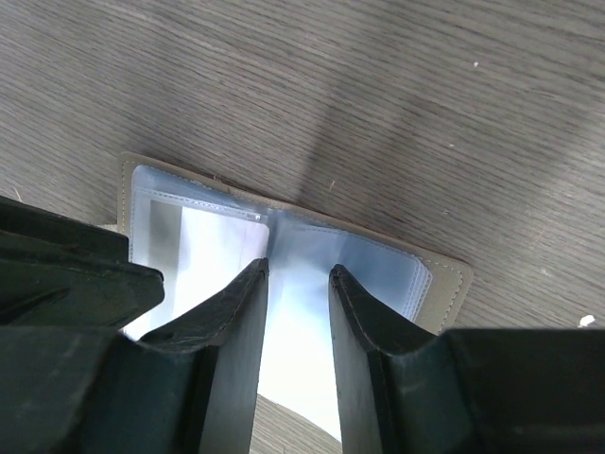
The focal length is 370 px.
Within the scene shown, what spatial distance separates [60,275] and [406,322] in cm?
10.0

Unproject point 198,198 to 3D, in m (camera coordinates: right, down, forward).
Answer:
(-0.045, -0.012, 0.160)

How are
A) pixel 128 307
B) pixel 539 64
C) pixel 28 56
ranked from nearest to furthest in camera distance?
pixel 539 64, pixel 128 307, pixel 28 56

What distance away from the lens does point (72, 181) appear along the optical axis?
7.61 inches

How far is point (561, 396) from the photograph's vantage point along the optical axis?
0.101 feet

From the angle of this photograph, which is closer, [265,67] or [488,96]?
[488,96]

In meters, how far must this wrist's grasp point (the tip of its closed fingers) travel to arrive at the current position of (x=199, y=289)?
0.047

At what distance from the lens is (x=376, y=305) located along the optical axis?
0.098 m

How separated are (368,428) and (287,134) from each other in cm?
10.7

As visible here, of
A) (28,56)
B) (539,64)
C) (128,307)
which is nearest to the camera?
(539,64)

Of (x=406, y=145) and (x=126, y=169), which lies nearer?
(x=406, y=145)

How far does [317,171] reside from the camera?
0.145 m

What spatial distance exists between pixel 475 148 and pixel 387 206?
36 millimetres

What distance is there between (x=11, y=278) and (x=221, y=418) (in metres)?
0.074

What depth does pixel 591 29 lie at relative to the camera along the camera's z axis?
0.104 meters

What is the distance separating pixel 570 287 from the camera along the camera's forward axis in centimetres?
12.6

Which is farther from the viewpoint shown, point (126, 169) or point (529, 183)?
point (126, 169)

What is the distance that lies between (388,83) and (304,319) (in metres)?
0.100

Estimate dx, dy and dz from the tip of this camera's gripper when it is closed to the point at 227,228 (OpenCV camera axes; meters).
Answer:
(-0.029, -0.017, 0.004)

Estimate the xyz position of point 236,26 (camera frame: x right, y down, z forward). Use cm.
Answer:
(-2.5, -7.5, 13.8)

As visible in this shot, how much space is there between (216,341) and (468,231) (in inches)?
3.91

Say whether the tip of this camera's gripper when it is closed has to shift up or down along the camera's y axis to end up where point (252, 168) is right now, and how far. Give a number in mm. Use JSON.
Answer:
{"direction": "up", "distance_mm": 42}

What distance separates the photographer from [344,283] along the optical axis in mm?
116

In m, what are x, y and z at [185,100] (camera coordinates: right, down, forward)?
(-0.050, -0.053, 0.155)

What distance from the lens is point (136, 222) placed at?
177 mm

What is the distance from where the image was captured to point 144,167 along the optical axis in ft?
0.546

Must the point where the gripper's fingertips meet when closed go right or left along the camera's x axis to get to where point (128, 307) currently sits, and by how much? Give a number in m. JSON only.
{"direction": "left", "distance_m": 0.060}
